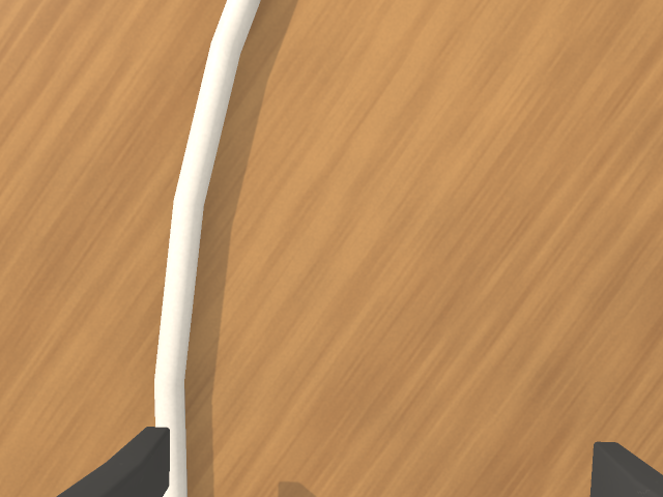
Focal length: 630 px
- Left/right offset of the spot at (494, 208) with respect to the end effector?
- right: 2.8 centimeters
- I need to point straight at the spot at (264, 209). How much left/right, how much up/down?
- left: 2.5 centimeters / up: 5.0 centimeters
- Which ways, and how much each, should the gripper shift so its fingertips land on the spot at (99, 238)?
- left: 6.3 centimeters / up: 4.4 centimeters / forward: 2.1 centimeters
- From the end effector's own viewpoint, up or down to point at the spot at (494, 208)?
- up
